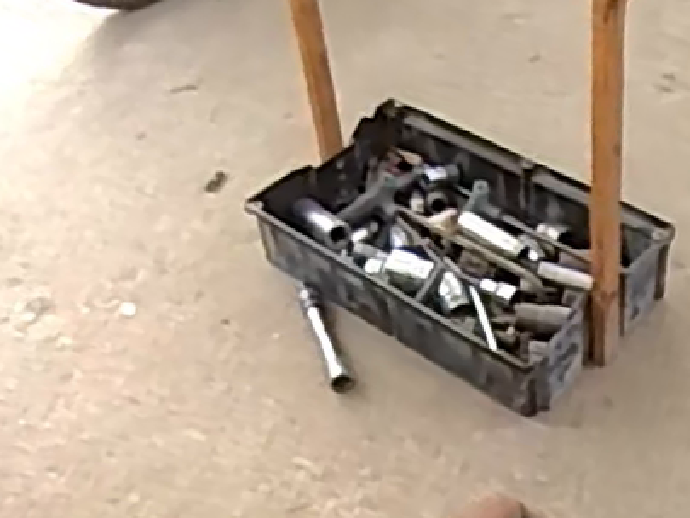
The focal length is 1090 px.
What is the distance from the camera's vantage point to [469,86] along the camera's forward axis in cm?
121.9

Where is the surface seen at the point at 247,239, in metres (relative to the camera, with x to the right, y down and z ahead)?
(-0.092, -0.018, 1.092)

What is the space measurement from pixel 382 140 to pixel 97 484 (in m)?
0.439

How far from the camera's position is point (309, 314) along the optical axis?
1000mm

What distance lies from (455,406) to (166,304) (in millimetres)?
306

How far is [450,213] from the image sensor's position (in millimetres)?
1022

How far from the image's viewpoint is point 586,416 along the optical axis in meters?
0.883

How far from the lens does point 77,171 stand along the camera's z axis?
3.937 feet

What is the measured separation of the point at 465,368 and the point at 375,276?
0.418ft

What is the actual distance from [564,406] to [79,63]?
0.755m

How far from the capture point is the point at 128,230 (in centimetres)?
113.0

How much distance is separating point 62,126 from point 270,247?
34.3 centimetres

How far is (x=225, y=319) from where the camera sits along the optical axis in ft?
3.346

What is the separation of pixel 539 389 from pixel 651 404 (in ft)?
0.349

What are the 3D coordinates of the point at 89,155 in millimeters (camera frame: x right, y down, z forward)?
(-271, -110, 1216)

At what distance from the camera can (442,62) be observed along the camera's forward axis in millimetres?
1273

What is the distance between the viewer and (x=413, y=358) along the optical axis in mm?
949

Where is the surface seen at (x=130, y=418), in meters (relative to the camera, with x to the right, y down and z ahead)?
(-0.180, 0.138, 0.948)
